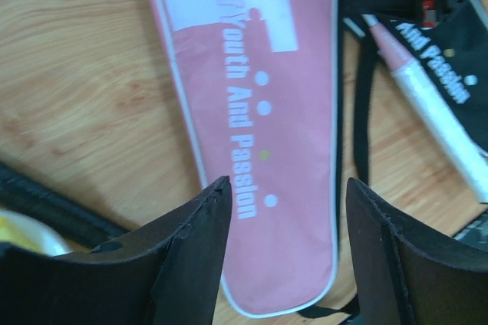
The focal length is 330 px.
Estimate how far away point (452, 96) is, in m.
0.349
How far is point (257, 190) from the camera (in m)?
0.274
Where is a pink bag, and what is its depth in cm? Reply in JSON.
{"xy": [248, 26], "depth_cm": 26.8}
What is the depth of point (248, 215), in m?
0.270
